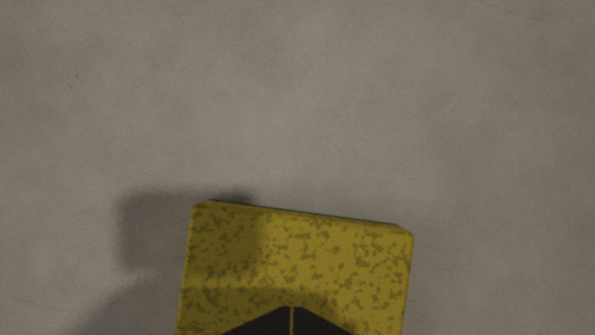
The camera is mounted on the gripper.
The z-distance from the camera to the sponge @ [292, 269] is 16.5 cm.
The depth of the surface at [268, 59] is 19.2 cm.
The surface at [87, 313] and the sponge @ [292, 269] sit about 11.5 cm from each other.
The distance separating the surface at [404, 189] and the surface at [511, 164] is roughly 5.8 cm.
The surface at [404, 189] is at a depth of 19.2 cm.
